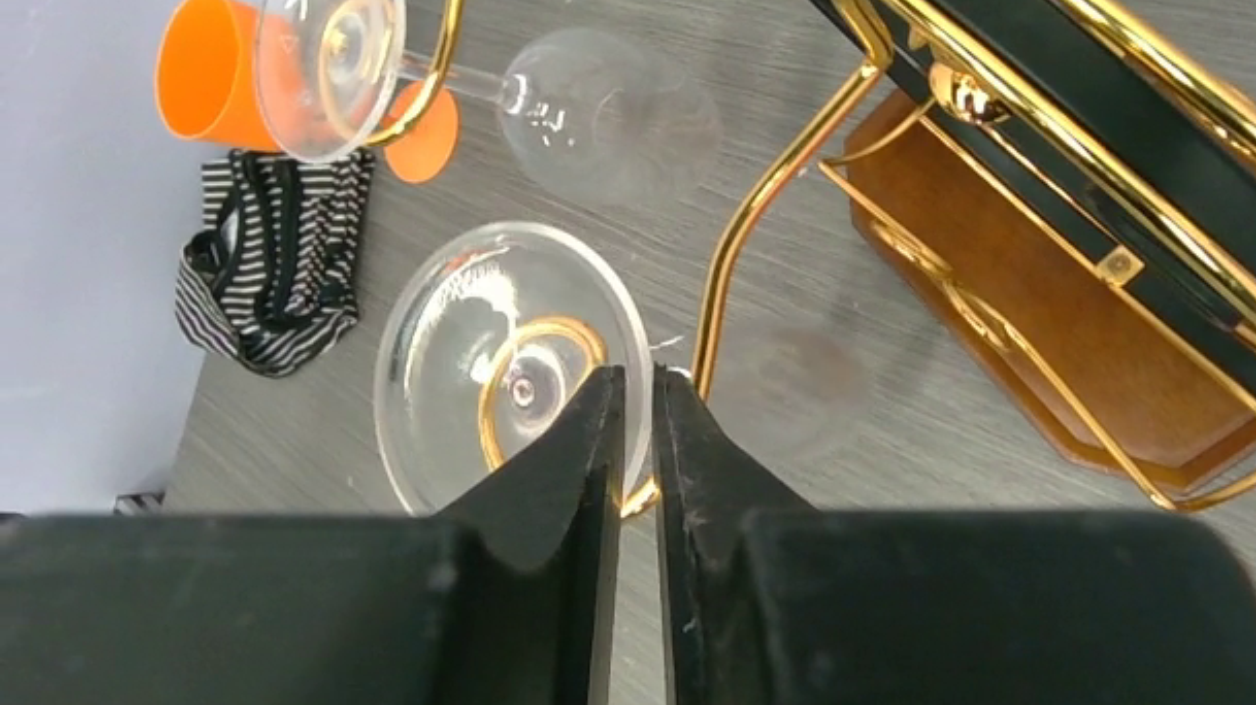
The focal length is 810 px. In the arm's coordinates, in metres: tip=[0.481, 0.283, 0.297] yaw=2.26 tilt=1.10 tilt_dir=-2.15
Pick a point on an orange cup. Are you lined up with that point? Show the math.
Orange cup: at (203, 62)
Where the gripper would land if lowered vertically: (938, 395)
Offset right in the image ≈ -0.375 m
Offset up in the image ≈ 0.193 m
Image right, in the arm's axes = (cos(yaw), sin(yaw)) = (cos(2.26), sin(2.26)) = (-0.636, 0.772)
Image up, in the arm's axes = (-sin(yaw), cos(yaw)) = (-0.772, -0.636)
Move = offset right × image right + offset up × image up = -0.375 × (-0.636, 0.772) + 0.193 × (-0.772, -0.636) = (0.090, -0.412) m
Target = tip + move = (0.481, 0.283) + (0.090, -0.412) = (0.571, -0.129) m
Distance to move = √(0.090² + (-0.412)²) = 0.422 m
Lined up (within 0.02 m)? 0.422 ≥ 0.02, so no
